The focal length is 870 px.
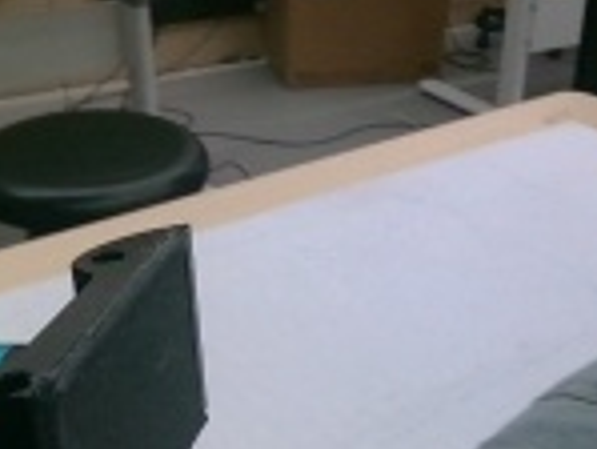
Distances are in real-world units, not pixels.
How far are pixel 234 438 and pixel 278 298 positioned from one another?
10.8 centimetres

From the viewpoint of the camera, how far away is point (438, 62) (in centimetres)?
284.8

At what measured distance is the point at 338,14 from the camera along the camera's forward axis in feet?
8.857

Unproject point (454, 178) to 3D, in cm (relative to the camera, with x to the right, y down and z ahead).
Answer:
(10.7, -3.1, 58.6)

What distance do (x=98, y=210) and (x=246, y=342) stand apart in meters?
0.728

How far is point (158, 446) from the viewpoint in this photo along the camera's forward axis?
0.091 meters

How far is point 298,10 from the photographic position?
104.87 inches

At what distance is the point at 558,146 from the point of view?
2.101 ft

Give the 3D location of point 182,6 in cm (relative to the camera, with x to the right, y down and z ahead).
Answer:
(-34.4, -66.7, 277.8)

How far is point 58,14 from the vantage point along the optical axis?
1.924 m

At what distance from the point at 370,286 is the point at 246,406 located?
11.6 cm

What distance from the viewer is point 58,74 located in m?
1.969

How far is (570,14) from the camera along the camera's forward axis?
7.697 feet

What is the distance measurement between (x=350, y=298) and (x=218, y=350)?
0.078 m

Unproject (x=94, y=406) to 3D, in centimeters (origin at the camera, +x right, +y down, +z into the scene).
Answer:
(-1.8, 1.6, 7.9)

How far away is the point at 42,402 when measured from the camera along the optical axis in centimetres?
7.2

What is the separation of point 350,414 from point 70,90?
2217 millimetres

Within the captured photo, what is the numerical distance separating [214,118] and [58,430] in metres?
2.484
